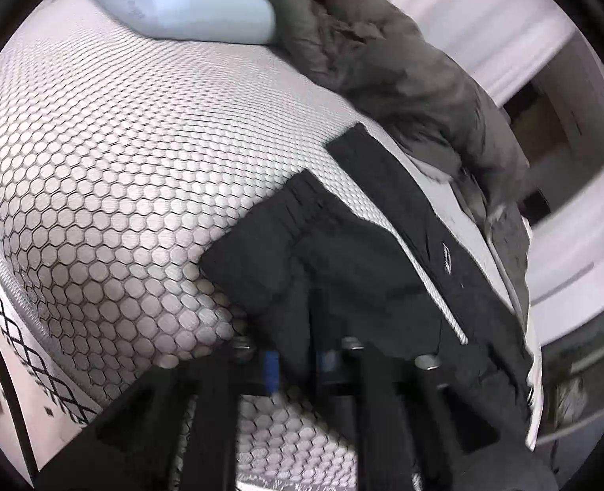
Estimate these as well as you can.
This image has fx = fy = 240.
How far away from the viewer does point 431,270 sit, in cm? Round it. Close to 29 cm.
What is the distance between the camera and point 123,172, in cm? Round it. About 11 cm from the camera.
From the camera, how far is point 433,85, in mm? The depth is 468 mm.
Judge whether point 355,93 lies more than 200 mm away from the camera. yes
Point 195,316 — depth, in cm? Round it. Maybe 10 cm.
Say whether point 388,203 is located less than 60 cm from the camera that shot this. yes
